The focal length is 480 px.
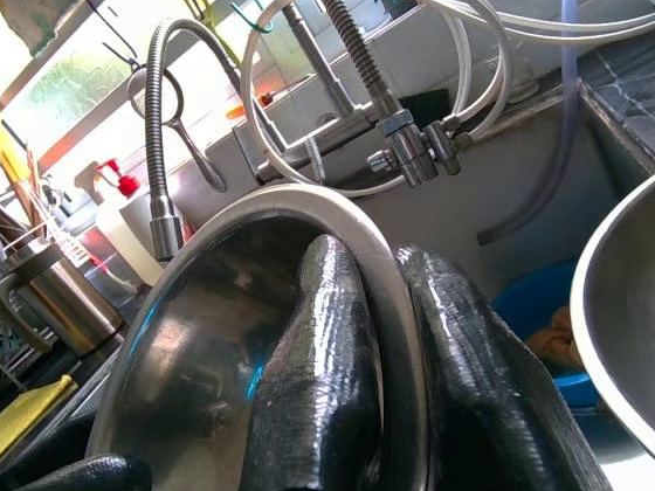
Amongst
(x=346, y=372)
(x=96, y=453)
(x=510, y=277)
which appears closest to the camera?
(x=346, y=372)

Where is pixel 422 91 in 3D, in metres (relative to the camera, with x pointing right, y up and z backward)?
(0.103, 0.167, -0.496)

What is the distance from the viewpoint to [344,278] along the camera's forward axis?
0.077m

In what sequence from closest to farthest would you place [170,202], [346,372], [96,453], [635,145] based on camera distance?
1. [346,372]
2. [96,453]
3. [635,145]
4. [170,202]

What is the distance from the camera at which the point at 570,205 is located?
463mm

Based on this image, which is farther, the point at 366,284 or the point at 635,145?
the point at 635,145

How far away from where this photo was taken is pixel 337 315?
2.67 inches

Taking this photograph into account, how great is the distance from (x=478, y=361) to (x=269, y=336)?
0.106m

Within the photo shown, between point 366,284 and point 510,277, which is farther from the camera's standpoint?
point 510,277

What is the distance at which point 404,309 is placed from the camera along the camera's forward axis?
7.7 centimetres

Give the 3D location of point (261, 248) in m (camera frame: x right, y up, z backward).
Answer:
(-0.020, -0.001, -0.137)

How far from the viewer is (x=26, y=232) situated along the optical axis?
69.9 cm

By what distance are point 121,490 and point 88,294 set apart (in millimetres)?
578

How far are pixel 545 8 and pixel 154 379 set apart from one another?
0.467m

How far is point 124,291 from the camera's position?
29.63 inches

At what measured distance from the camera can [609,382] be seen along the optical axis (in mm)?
119

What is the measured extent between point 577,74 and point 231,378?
0.403 metres

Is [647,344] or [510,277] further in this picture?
[510,277]

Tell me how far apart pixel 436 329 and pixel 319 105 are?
1.686 ft

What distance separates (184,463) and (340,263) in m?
0.107

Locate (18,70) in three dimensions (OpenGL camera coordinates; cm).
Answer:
(-47.7, 26.9, -69.7)

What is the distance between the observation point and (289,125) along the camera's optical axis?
567 millimetres

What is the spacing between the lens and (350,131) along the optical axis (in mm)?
499
